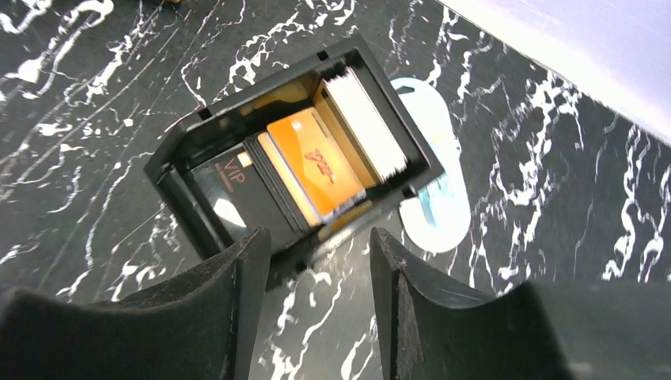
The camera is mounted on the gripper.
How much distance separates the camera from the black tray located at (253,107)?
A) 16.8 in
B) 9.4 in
B)

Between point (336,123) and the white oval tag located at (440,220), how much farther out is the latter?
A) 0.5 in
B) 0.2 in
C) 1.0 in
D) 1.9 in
D)

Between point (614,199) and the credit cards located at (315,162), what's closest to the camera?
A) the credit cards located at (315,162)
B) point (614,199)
A)

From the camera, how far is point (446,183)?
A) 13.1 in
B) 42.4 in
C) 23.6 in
A)

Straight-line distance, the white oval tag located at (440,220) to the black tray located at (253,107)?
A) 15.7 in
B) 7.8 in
B)

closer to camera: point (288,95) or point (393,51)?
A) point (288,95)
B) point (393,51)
A)

